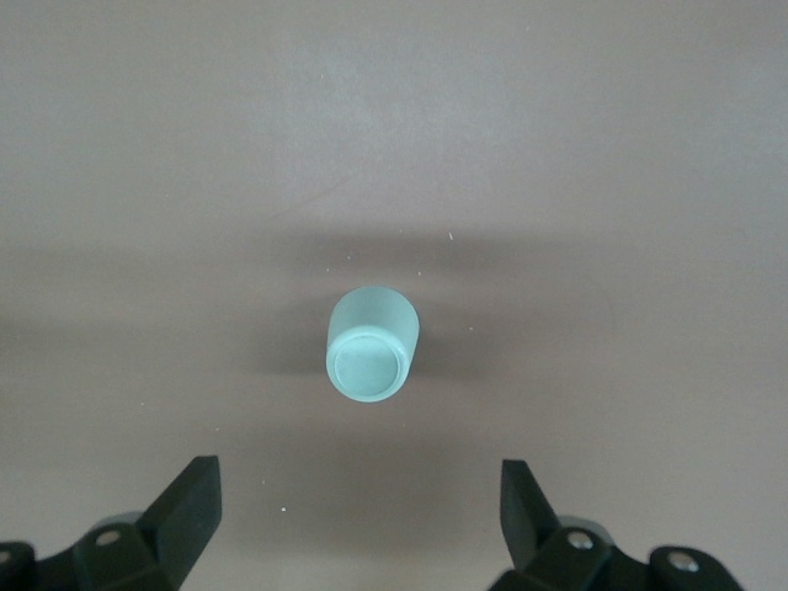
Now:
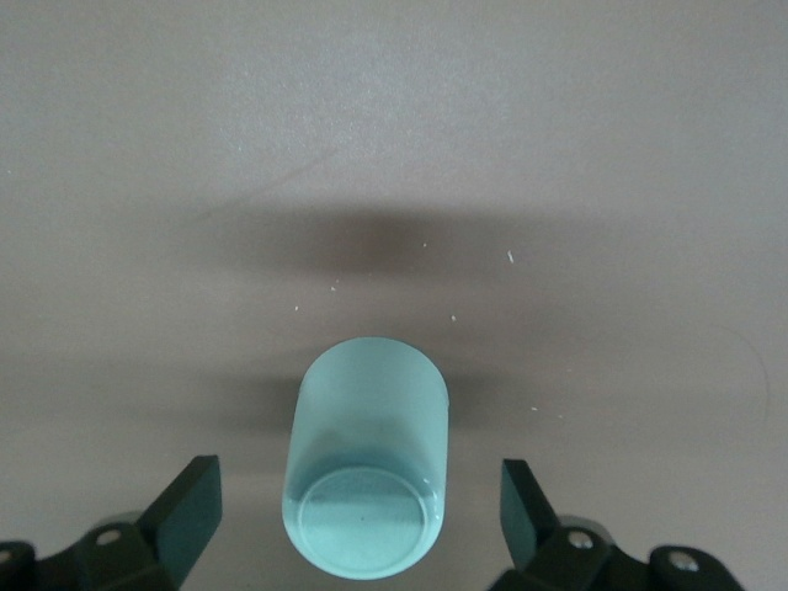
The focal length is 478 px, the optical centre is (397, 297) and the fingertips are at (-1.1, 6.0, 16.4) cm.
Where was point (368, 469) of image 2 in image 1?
[367, 334]
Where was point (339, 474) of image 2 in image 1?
[353, 337]
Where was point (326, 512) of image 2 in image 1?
[348, 362]
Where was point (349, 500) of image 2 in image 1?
[359, 355]
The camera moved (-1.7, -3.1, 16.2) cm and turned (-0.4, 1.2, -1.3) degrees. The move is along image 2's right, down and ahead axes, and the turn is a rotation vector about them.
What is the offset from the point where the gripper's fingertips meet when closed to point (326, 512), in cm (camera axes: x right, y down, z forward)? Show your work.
In image 1: (348, 362)
Lens distortion: small
Corrected for the turn = (348, 362) rotated by (0.4, -1.2, 1.3) degrees = (336, 358)
Shift in y = 358 − 512 = -154 px
Pixels from centre = 358 − 297 = 61 px
Depth = (focal length × move down − pixels from centre × move ahead) ÷ shift = (478 × (-3.1) − 61 × 16.2) ÷ (-154) = (-1481.8 − 988.2) ÷ (-154) = -2470 ÷ (-154) = 16.0 cm
Right of the camera = (x − centre x) × depth ÷ focal length = (326 − 397) × 16.0 ÷ 478 = -2.4 cm
Down from the camera = (y − centre y) × depth ÷ focal length = (512 − 297) × 16.0 ÷ 478 = 7.2 cm
From the fingertips = (right, down, depth) − fingertips = (-2.4, 7.2, 16.0) − (-1.1, 6.0, 16.4) = (-1.3, 1.2, -0.4) cm
Between the fingers? maybe
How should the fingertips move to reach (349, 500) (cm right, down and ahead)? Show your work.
In image 1: (359, 355)
Lens distortion: small
Corrected for the turn = (359, 355) rotated by (0.4, -1.2, 1.3) degrees = (348, 351)
Shift in y = 351 − 500 = -149 px
Pixels from centre = 351 − 297 = 54 px
Depth = (focal length × move down − pixels from centre × move ahead) ÷ shift = (478 × (-3.1) − 54 × 16.2) ÷ (-149) = (-1481.8 − 874.8) ÷ (-149) = -2356.6 ÷ (-149) = 15.8 cm
Right of the camera = (x − centre x) × depth ÷ focal length = (349 − 397) × 15.8 ÷ 478 = -1.6 cm
Down from the camera = (y − centre y) × depth ÷ focal length = (500 − 297) × 15.8 ÷ 478 = 6.7 cm
From the fingertips = (right, down, depth) − fingertips = (-1.6, 6.7, 15.8) − (-1.1, 6.0, 16.4) = (-0.5, 0.7, -0.6) cm
Between the fingers? yes
